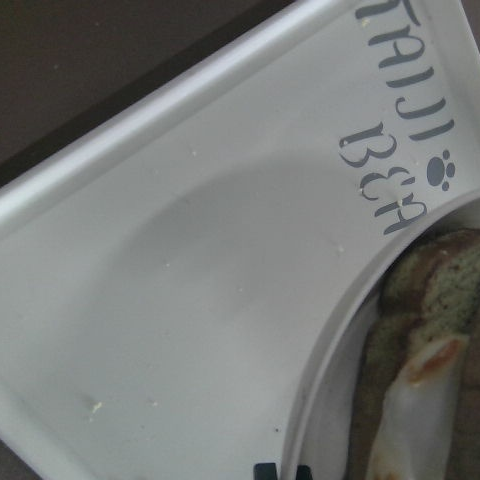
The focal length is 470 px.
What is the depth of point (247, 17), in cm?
18.8
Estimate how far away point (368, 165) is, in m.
0.220
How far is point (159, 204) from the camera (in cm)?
18.5
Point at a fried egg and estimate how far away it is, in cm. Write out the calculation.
Pixel: (410, 399)
Edge pixels: (383, 401), (455, 414)
Span in pixels = √((455 − 383)² + (414 − 401)²) = 73 px
Real span ≈ 2.1 cm
Distance = focal length × real span / span in pixels = 470 × 2.1 / 73 = 13.5 cm
